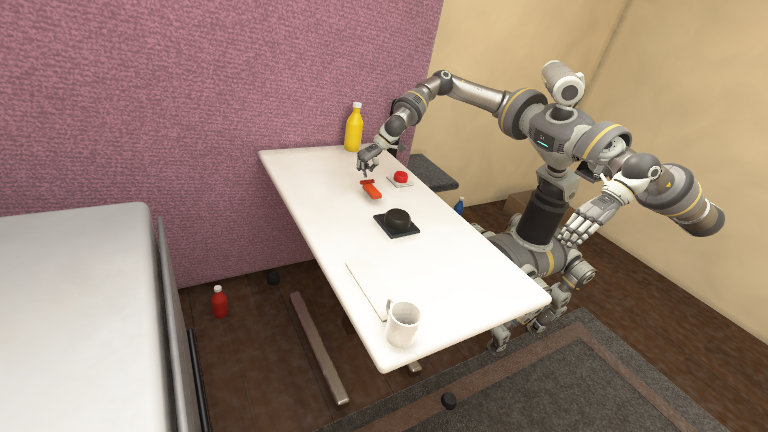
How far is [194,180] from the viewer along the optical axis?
149.1 cm

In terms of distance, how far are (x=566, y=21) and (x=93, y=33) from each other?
2570 millimetres

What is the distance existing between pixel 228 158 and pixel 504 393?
1.584 metres

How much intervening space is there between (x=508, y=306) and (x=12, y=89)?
1580mm

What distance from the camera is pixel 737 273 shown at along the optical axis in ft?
7.549

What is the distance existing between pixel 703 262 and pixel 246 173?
2.916 metres

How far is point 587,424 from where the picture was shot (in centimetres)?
158.6

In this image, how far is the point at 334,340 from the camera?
174.7 cm

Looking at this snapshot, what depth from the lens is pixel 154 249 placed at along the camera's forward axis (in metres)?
0.944

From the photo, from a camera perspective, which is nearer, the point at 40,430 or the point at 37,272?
the point at 40,430

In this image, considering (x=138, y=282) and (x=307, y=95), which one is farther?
(x=307, y=95)

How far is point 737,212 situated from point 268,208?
9.152 feet

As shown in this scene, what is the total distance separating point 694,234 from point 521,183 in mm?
2349

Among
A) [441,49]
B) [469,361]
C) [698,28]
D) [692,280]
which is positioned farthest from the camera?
[692,280]

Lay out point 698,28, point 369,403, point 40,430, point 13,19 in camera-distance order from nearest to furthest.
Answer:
point 40,430 → point 13,19 → point 369,403 → point 698,28

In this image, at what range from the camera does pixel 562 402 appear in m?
1.655

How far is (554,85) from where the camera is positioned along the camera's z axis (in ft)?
3.657

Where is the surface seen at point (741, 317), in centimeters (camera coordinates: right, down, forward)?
(227.5, 64.6, 231.7)

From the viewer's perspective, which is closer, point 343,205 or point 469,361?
point 343,205

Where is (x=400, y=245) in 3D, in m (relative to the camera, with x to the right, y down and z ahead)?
(0.053, 0.095, 1.173)

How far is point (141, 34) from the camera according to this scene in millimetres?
1150

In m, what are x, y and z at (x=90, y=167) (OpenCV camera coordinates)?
(-1.036, -0.171, 1.286)

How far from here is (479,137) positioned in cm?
263.0
